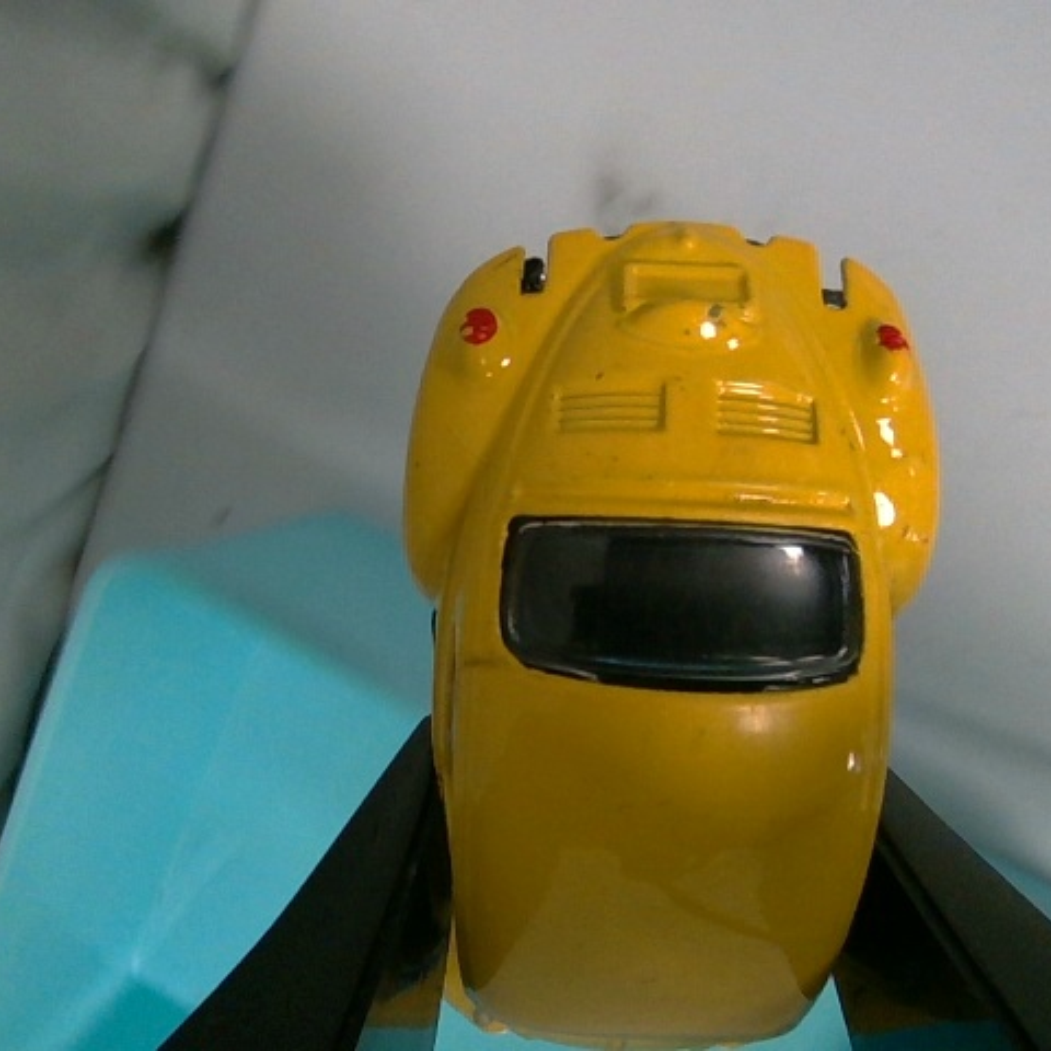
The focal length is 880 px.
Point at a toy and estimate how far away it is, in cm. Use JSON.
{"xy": [673, 513], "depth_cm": 6.5}
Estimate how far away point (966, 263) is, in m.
0.247
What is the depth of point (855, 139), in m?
0.244
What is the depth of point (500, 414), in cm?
7.0
